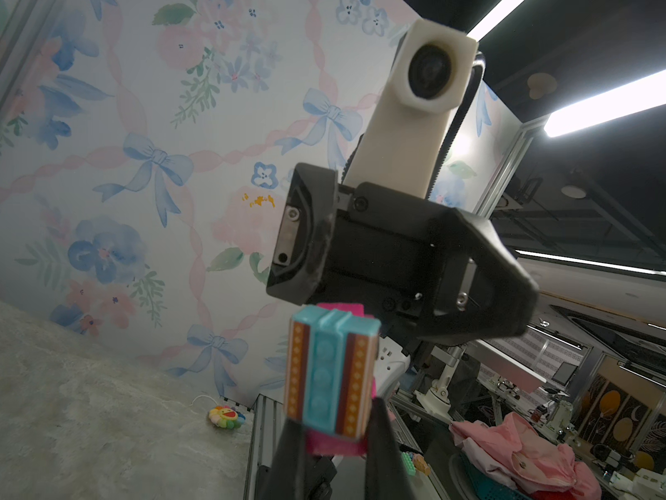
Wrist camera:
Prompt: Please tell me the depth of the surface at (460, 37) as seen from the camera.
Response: 13.3 cm

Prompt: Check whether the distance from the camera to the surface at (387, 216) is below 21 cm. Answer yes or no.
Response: yes

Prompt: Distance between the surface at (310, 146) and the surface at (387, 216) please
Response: 55.1 cm

